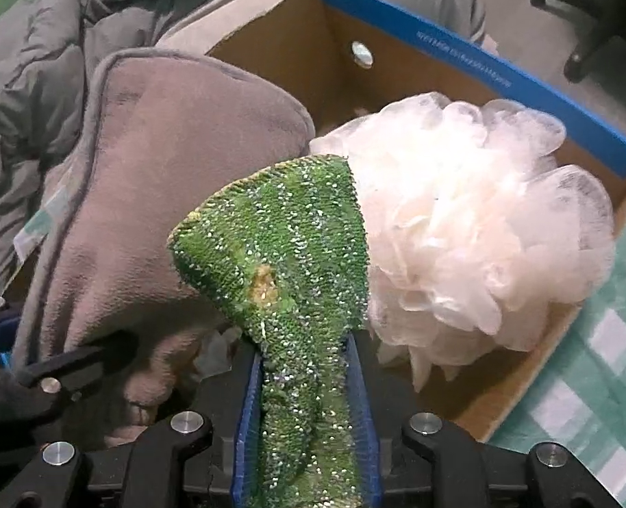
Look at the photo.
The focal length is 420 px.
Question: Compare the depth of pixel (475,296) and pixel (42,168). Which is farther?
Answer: Pixel (42,168)

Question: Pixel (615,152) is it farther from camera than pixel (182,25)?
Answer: Nope

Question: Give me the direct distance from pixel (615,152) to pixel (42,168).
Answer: 89.5 cm

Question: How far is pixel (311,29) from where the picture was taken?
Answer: 25.4 cm

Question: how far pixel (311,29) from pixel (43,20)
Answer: 69.9 cm

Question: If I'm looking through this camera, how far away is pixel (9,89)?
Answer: 56.3 cm

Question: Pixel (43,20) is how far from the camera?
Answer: 60.5 cm

